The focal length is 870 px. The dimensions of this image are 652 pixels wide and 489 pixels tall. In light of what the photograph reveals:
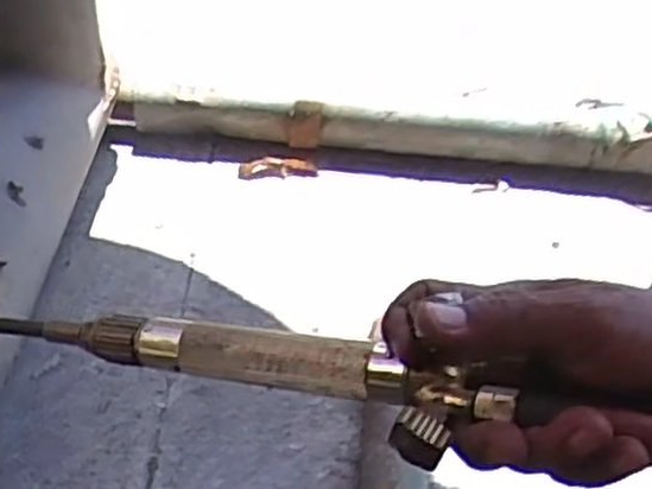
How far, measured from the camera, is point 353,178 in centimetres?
119.3

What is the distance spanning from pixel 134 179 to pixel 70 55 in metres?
0.23

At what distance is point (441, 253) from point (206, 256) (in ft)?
1.15

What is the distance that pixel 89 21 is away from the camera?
102.3 cm

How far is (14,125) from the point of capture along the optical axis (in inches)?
35.23

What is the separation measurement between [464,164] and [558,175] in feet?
0.46

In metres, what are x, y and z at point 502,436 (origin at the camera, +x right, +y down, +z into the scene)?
(0.069, 0.075, 0.336)

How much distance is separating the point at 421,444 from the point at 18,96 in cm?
72.0

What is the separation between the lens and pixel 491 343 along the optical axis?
13.03 inches

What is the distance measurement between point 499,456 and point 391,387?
0.06 meters

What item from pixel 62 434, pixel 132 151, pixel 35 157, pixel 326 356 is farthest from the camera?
pixel 132 151

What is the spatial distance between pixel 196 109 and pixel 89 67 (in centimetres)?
18.4

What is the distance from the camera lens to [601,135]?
1205 millimetres

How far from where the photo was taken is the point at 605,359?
1.083 feet

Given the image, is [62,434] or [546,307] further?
[62,434]

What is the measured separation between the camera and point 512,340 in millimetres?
331

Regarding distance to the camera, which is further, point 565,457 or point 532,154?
point 532,154

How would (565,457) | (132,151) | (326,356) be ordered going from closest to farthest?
(565,457), (326,356), (132,151)

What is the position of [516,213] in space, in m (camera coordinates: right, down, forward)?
(0.273, -0.045, 1.240)

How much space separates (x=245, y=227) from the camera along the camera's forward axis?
1254mm

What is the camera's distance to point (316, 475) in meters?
0.81

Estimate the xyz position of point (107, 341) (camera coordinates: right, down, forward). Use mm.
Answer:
(-111, 49, 440)

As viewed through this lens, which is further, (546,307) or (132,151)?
(132,151)
